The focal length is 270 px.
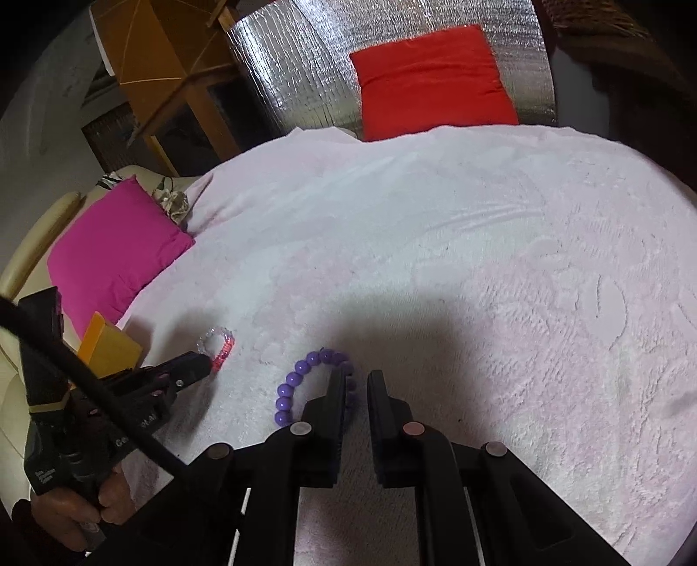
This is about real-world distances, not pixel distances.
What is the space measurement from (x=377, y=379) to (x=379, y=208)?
0.651 ft

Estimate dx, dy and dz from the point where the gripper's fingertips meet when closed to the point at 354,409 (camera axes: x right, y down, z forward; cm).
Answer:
(0.0, 1.9, 0.6)

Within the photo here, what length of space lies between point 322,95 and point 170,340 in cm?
88.6

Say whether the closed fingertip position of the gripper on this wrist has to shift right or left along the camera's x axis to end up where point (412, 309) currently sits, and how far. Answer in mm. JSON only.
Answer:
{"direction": "right", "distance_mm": 35}

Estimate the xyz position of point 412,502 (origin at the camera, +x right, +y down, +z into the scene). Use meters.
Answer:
(0.026, 0.088, 0.094)

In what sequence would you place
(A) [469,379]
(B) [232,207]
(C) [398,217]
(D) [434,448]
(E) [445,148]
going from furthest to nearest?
(B) [232,207] → (E) [445,148] → (C) [398,217] → (A) [469,379] → (D) [434,448]

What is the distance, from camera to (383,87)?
1.726ft

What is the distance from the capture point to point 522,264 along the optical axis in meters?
0.151

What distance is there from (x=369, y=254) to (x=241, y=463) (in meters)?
0.178

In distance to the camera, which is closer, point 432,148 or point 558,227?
point 558,227

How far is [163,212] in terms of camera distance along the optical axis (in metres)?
0.505

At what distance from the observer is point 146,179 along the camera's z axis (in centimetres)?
71.4

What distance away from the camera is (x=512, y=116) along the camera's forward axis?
0.430 m

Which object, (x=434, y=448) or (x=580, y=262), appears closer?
(x=434, y=448)

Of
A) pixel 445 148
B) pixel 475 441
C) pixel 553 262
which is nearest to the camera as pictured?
pixel 475 441

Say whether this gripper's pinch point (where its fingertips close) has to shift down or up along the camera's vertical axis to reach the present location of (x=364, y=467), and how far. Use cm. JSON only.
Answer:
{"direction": "down", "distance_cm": 4.2}

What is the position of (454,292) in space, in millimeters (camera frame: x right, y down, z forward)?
(63, -9, 158)

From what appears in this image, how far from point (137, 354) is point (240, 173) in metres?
0.463

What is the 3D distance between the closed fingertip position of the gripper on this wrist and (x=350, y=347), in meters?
0.035

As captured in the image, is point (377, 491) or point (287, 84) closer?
point (377, 491)

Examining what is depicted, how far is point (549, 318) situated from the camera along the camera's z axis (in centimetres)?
12.2

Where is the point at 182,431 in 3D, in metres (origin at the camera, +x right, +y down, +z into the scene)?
(-0.139, 0.102, 0.167)

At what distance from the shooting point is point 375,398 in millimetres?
97

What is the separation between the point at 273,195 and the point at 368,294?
378 millimetres

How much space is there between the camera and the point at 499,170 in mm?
243

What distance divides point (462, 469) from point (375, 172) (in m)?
0.364

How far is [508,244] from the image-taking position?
6.55 inches
